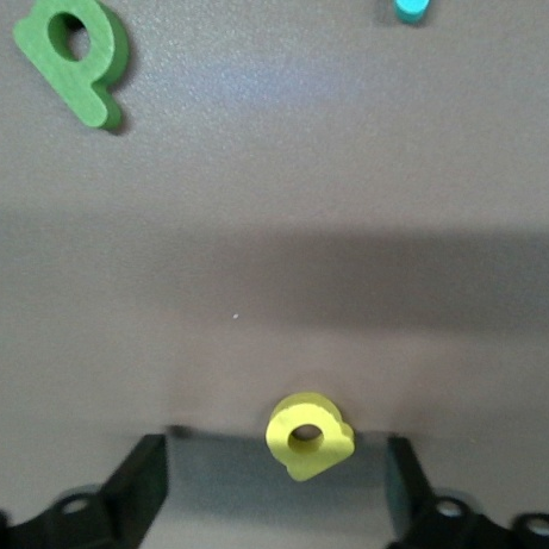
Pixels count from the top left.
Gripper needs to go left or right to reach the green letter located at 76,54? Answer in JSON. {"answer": "left"}
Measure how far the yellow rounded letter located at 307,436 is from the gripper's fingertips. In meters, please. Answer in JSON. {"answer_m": 0.018}
